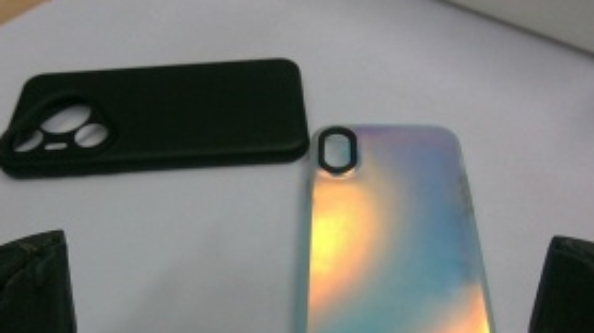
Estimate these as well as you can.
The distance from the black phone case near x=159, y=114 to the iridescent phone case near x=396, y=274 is 150 mm.
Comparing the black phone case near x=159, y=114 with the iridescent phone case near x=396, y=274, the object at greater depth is the black phone case.
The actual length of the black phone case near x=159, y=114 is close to 159 mm.
